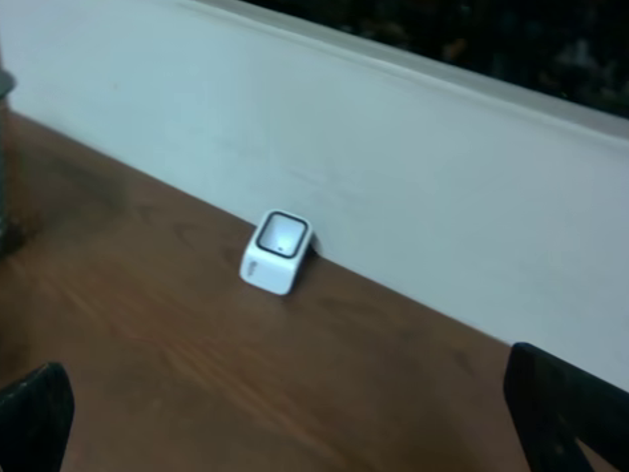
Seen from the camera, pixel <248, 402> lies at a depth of 21.8 inches.
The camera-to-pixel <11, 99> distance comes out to 38.7 inches.
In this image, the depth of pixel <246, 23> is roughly 26.0 inches.
